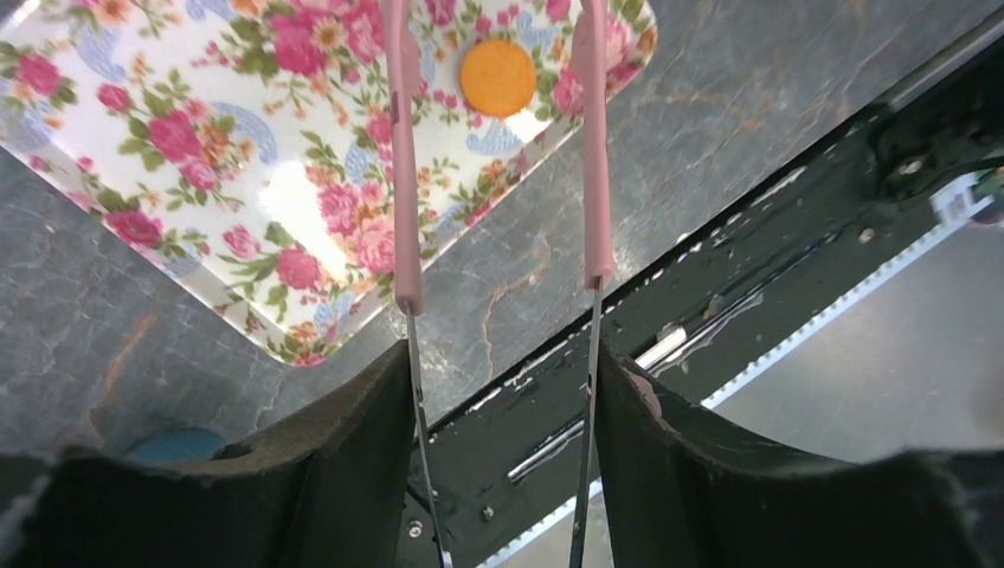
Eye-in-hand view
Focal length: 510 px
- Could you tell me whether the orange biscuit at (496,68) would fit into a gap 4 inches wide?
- yes
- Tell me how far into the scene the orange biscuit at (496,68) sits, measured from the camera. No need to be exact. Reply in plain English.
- That's 11 inches.
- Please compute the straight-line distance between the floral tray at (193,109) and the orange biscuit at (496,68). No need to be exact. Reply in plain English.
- Estimated: 6 inches.
